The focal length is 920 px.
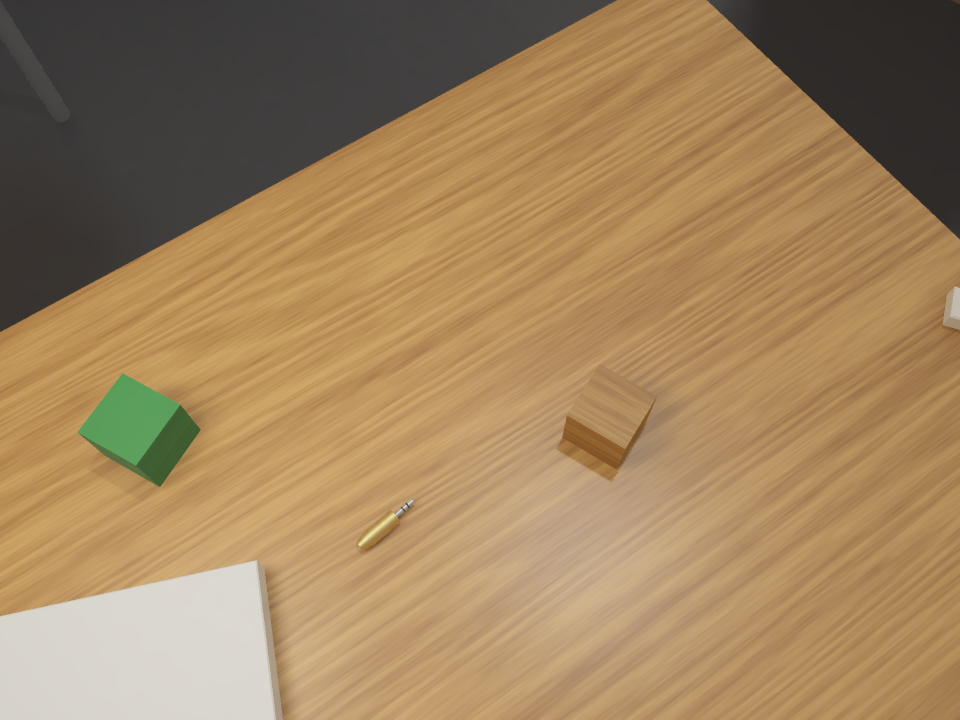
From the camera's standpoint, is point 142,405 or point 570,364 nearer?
point 142,405

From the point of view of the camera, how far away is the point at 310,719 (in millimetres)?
503

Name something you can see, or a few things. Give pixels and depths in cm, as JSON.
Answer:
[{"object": "block", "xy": [608, 416], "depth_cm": 53.4}]

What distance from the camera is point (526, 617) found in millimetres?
525

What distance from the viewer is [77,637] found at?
503 mm

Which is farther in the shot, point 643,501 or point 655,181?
point 655,181

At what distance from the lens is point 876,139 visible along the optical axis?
1502 millimetres

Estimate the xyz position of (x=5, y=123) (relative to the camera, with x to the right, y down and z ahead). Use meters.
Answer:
(-0.786, -0.392, 1.532)

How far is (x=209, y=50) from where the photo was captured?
1594 millimetres

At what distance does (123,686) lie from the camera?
49.2 centimetres

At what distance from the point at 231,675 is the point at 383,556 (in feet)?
0.342

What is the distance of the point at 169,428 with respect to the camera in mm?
537

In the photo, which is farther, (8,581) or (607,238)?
(607,238)

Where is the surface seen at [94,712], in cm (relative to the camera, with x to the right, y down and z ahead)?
(-20.3, 18.6, 48.7)

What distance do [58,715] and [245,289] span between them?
0.902 feet

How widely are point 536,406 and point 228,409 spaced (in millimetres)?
193

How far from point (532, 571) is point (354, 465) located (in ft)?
0.409

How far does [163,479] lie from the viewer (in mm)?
558
